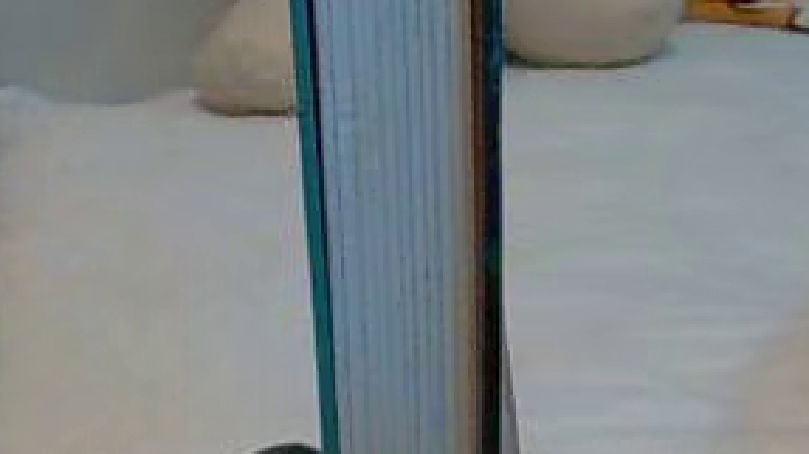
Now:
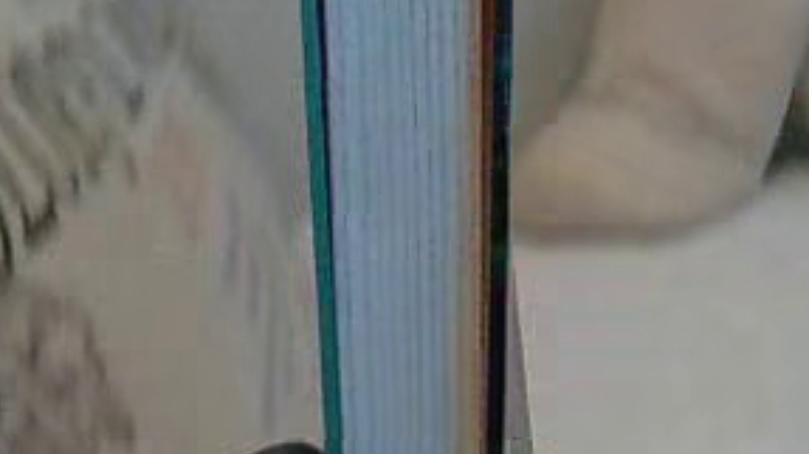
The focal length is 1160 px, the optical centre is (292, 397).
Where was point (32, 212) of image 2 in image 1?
out of view
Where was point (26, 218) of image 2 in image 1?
out of view
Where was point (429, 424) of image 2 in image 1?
moved
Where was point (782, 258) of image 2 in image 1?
hidden
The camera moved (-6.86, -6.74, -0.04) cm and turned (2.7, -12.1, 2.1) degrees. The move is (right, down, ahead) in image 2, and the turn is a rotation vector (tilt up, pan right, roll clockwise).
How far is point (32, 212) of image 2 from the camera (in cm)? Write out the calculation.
Match in image 1: out of view, so can't triangulate
Estimated depth: about 38.7 cm
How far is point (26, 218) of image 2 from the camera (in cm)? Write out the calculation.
Match in image 1: out of view, so can't triangulate
Estimated depth: about 37.9 cm
